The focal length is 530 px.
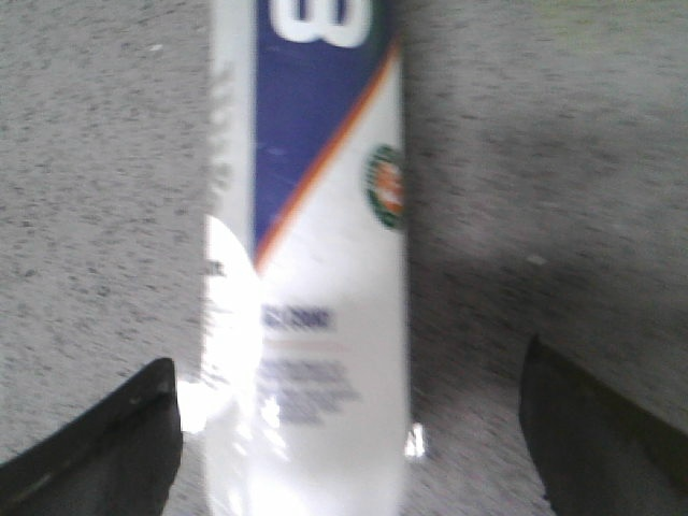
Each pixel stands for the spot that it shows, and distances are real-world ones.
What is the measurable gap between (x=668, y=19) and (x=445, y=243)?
0.14m

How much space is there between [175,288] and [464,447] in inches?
5.82

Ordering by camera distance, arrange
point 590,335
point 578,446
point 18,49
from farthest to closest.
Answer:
point 18,49
point 590,335
point 578,446

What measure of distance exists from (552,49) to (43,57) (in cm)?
25.3

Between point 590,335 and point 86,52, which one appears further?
point 86,52

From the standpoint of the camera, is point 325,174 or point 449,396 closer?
point 325,174

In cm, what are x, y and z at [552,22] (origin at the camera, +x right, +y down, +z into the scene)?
(9.5, -10.1, 24.1)

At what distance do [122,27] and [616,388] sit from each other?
0.29 m

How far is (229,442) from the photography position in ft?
0.56

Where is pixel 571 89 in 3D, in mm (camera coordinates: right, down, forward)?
(102, -69, 235)

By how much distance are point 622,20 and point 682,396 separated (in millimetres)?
162

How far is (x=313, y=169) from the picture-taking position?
173 millimetres

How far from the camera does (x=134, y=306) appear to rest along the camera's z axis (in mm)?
253

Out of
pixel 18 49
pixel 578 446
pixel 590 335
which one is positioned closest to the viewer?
pixel 578 446

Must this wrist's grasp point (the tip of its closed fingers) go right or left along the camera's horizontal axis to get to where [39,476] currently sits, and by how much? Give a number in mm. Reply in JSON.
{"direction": "left", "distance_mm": 43}

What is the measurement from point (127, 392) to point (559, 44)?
230 mm

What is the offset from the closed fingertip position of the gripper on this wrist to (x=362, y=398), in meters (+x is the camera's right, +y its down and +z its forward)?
(0.004, 0.017, 0.055)

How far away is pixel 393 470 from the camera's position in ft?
0.59

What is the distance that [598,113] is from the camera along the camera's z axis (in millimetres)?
232

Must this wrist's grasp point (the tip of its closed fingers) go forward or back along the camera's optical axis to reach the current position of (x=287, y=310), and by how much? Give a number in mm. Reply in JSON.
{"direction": "forward", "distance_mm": 51}

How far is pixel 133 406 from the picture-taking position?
3.59 inches

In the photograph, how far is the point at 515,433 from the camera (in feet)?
0.72

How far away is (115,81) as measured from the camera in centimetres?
27.1

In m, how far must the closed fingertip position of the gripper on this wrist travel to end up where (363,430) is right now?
0.06

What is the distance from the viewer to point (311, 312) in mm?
167

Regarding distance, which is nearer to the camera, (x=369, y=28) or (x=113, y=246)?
(x=369, y=28)

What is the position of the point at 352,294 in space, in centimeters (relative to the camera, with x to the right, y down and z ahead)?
(0.4, 1.6, 17.2)
